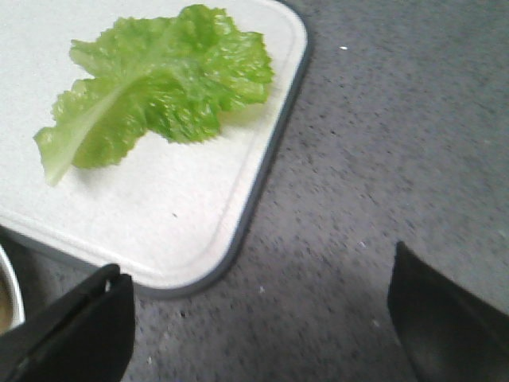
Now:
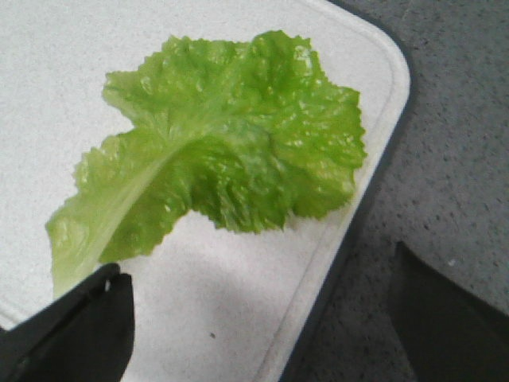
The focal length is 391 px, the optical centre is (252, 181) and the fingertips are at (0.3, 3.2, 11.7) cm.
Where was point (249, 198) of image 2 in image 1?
[191, 118]
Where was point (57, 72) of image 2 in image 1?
[33, 48]
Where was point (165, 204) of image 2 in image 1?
[126, 128]
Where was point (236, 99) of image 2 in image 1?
[172, 49]
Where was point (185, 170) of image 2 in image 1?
[139, 100]
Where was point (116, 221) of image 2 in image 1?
[88, 125]
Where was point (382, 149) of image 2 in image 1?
[291, 80]
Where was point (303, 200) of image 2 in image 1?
[231, 109]
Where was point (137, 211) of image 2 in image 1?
[105, 130]
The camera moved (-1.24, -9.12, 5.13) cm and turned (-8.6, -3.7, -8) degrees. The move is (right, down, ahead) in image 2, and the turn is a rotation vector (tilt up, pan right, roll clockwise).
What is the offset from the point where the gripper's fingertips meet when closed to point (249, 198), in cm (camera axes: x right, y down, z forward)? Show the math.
Same point in image 1: (191, 118)
Lens distortion: small
Without the rotation = (191, 118) rotated by (8.6, 3.7, 8) degrees = (229, 50)
Disparity in y = 50 - 198 = -148 px
Pixels from centre = 50 - 181 = -131 px
Depth = (focal length * move down - pixels from centre * move ahead) / disparity = (391 * (-9.12) - (-131) * 5.13) / (-148) = (-3565.92 - (-672.03)) / (-148) = -2893.89 / (-148) = 19.6 cm
Right of the camera = (x - centre x) * depth / focal length = (249 - 252) * 19.6 / 391 = -0.2 cm
Down from the camera = (y - centre y) * depth / focal length = (198 - 181) * 19.6 / 391 = 0.9 cm
From the fingertips = (right, down, depth) - fingertips = (-0.2, 0.9, 19.6) - (0.3, 3.2, 11.7) = (-0.5, -2.3, 7.9) cm
If I closed now, would that point be between the fingertips? no
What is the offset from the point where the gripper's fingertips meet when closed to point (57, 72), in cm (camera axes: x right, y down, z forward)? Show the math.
Same point in image 1: (33, 48)
Lens distortion: small
Without the rotation = (33, 48) rotated by (8.6, 3.7, 8) degrees = (76, -45)
Disparity in y = -45 - 72 = -117 px
Pixels from centre = -45 - 181 = -226 px
Depth = (focal length * move down - pixels from centre * move ahead) / disparity = (391 * (-9.12) - (-226) * 5.13) / (-117) = (-3565.92 - (-1159.38)) / (-117) = -2406.54 / (-117) = 20.6 cm
Right of the camera ~ -10.1 cm
Down from the camera ~ -5.7 cm
From the fingertips = (right, down, depth) - fingertips = (-10.1, -5.7, 20.6) - (0.3, 3.2, 11.7) = (-10.4, -8.9, 8.9) cm
If I closed now, would that point be between the fingertips? no
